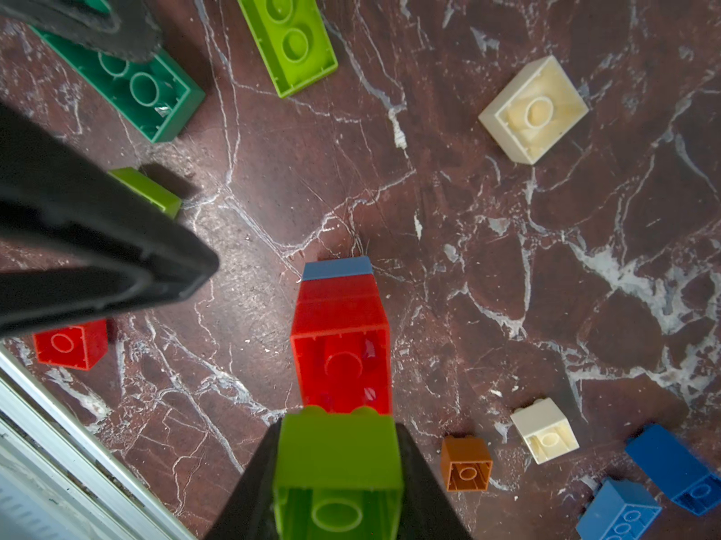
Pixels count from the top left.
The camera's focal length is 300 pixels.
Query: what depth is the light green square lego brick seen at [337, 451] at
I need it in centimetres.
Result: Depth: 7.7 centimetres.
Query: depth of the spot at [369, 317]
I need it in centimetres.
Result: About 10.1 centimetres.
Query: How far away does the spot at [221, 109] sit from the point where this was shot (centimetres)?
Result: About 15.6 centimetres.
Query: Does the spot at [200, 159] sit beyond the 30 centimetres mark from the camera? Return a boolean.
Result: False
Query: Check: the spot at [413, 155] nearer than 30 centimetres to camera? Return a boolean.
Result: True
